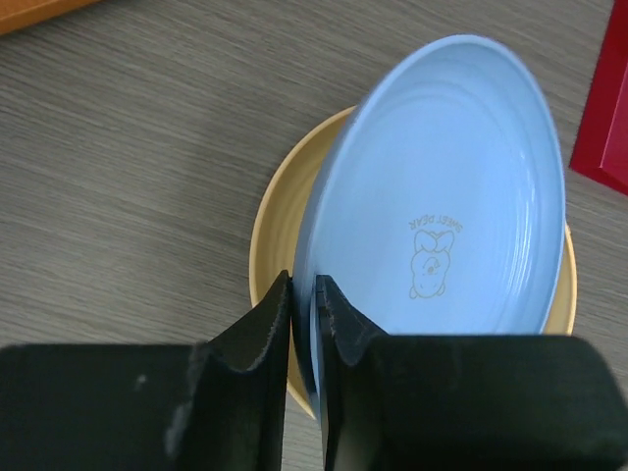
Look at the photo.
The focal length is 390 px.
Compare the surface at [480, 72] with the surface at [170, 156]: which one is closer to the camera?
In the depth comparison of the surface at [480, 72] and the surface at [170, 156], the closer one is the surface at [480, 72].

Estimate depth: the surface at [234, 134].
Looking through the camera, the surface at [234, 134] is about 0.230 m away.

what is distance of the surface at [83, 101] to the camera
Seen from the camera, the surface at [83, 101] lies at a depth of 0.215 m.

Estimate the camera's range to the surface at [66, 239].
The scene depth at the surface at [66, 239] is 0.208 m.

